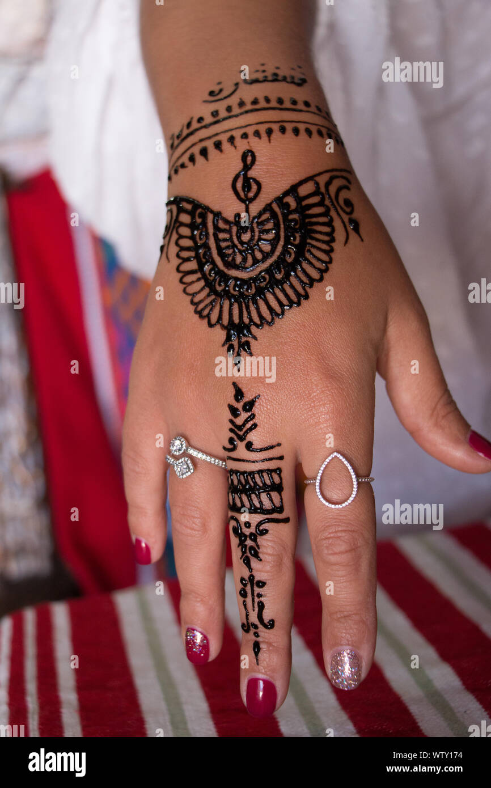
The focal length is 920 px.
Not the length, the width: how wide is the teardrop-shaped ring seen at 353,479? 1.9 cm
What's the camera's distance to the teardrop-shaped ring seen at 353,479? 26.3 cm
